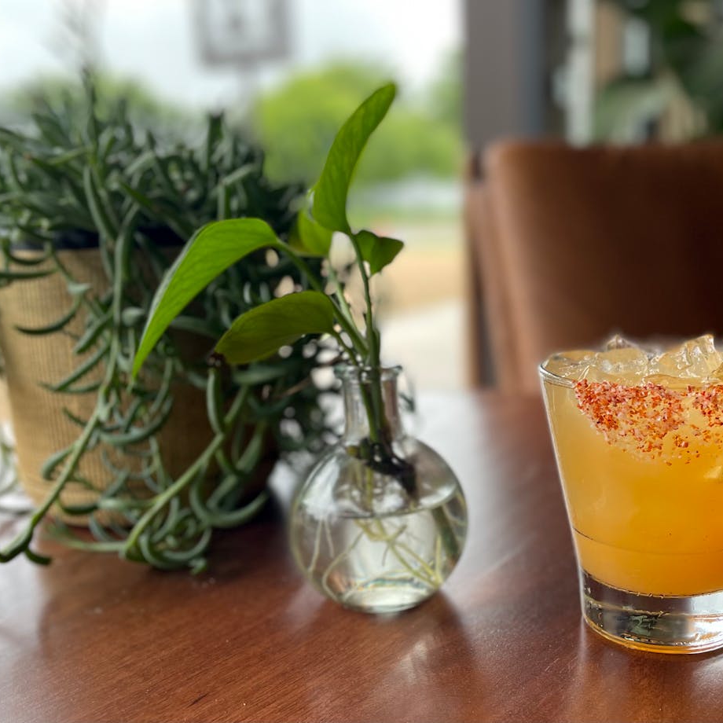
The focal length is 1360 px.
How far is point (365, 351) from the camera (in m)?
0.594
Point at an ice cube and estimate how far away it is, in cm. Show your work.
Location: (620, 366)
Opposite edges: (589, 371), (649, 361)
Size in pixels = √((649 - 589)² + (371 - 361)²) = 61 px
Physical size ≈ 2.5 cm
Distance = focal length × physical size / size in pixels = 1360 × 2.5 / 61 = 55.7 cm
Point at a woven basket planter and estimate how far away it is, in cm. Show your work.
Location: (60, 363)
Opposite edges: (11, 284), (127, 468)
Size in pixels = √((127 - 11)² + (468 - 284)²) = 218 px
Physical size ≈ 10.8 cm
Distance = focal length × physical size / size in pixels = 1360 × 10.8 / 218 = 67.4 cm
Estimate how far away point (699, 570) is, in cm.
55.7
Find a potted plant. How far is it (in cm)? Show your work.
Location: (375, 464)
Opposite edges: (343, 124), (401, 608)
Size in pixels = √((401 - 343)² + (608 - 124)²) = 487 px
Physical size ≈ 21.3 cm
Distance = focal length × physical size / size in pixels = 1360 × 21.3 / 487 = 59.5 cm
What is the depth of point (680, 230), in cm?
144.8
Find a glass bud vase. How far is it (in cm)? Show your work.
Location: (378, 507)
Opposite edges: (369, 368), (380, 610)
Size in pixels = √((380 - 369)² + (610 - 368)²) = 242 px
Physical size ≈ 10.6 cm
Distance = focal length × physical size / size in pixels = 1360 × 10.6 / 242 = 59.6 cm
